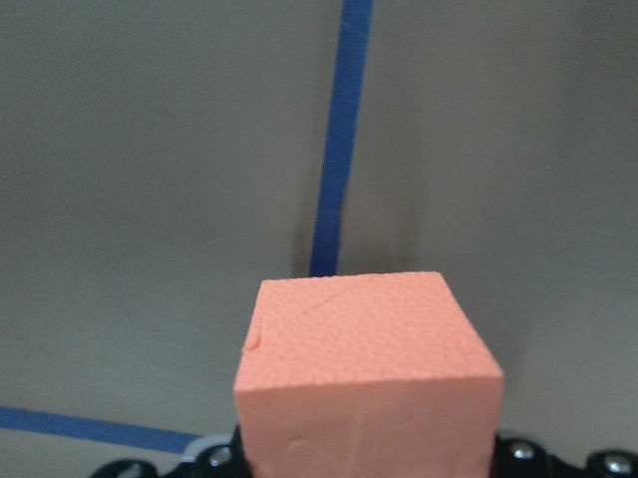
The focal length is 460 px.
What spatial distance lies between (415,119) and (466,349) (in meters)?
0.087

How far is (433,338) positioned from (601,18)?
12.5 centimetres

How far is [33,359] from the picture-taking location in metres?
0.186

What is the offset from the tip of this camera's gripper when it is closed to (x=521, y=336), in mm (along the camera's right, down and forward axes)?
(65, -21, 16)

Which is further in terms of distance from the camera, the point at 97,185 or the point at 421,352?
the point at 97,185

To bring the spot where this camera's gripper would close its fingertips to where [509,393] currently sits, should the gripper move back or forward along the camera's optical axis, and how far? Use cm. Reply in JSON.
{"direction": "forward", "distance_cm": 2.1}

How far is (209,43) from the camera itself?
0.160 meters

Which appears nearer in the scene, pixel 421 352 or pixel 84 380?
pixel 421 352

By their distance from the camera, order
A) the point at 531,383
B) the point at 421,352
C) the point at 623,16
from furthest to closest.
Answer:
the point at 531,383, the point at 623,16, the point at 421,352

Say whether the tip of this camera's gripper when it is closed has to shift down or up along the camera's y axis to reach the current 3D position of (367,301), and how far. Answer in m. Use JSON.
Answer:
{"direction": "up", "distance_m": 0.040}

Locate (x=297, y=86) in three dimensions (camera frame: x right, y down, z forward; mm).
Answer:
(-8, -54, 162)

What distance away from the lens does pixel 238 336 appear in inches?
7.11

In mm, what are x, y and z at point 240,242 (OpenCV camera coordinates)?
(-30, 1, 173)

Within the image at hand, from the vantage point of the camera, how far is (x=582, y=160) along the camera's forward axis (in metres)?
0.163

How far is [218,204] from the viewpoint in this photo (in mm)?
171

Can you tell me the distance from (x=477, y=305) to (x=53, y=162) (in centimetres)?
16.6

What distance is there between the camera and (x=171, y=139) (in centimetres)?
16.7

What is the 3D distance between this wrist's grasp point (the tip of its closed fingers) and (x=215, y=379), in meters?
0.059

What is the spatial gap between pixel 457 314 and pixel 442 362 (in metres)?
0.024

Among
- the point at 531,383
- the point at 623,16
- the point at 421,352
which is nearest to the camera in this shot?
the point at 421,352

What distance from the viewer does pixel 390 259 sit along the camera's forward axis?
6.80 inches

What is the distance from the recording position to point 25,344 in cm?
18.4

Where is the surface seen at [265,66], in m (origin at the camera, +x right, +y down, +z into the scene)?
(-0.019, -0.061, 0.161)

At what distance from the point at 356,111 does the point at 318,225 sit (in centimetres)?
4.3

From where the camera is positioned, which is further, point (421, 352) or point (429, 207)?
point (429, 207)

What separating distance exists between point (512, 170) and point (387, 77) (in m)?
0.056

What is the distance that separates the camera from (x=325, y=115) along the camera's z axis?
6.42 inches
